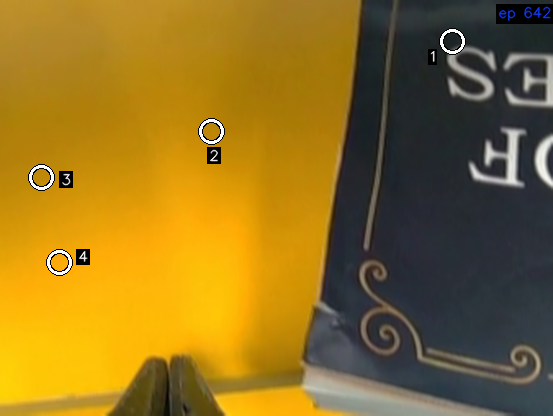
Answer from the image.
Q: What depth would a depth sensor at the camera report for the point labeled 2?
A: 176 mm
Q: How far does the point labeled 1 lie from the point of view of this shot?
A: 150 mm
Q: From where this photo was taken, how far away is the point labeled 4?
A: 163 mm
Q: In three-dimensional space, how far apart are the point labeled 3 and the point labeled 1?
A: 110 mm
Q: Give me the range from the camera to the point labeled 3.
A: 176 mm
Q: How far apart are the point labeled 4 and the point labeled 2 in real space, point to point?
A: 54 mm
